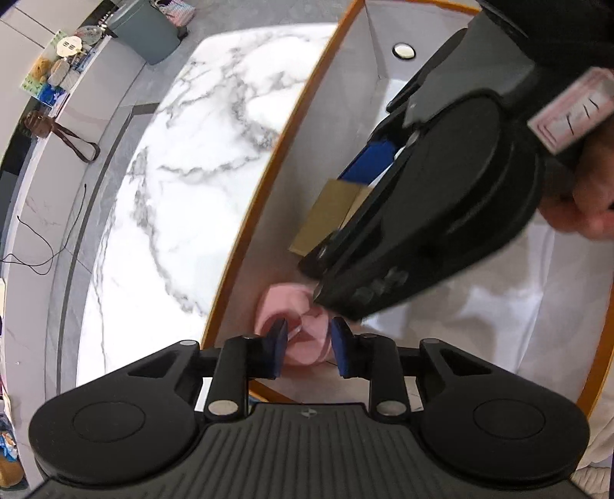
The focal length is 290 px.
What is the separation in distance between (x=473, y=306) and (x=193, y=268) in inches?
10.07

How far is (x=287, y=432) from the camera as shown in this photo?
0.053 meters

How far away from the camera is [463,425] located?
0.160 ft

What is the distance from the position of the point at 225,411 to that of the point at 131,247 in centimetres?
32.3

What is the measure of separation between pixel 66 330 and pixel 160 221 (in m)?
1.265

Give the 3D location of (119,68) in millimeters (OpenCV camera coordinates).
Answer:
(-983, -986, 1010)

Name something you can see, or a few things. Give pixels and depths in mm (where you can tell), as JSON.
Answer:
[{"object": "cardboard box", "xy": [330, 215]}, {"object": "orange-rimmed storage box", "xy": [269, 184]}, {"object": "pink cup", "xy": [302, 334], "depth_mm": 134}, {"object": "grey bin", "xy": [146, 30]}]

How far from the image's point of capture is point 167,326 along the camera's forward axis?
0.890 feet

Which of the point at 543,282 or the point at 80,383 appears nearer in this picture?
the point at 543,282

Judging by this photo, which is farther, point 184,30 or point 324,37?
point 184,30

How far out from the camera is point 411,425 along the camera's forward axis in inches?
2.16

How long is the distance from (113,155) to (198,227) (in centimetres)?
118.0

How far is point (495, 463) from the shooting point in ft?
0.115

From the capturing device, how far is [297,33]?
0.962 ft

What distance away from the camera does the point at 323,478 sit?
0.133ft

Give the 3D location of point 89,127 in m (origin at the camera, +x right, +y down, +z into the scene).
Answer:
(-1.094, -0.646, 1.016)

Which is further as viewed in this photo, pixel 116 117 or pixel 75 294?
pixel 116 117

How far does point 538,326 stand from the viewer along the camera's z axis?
16.7 cm
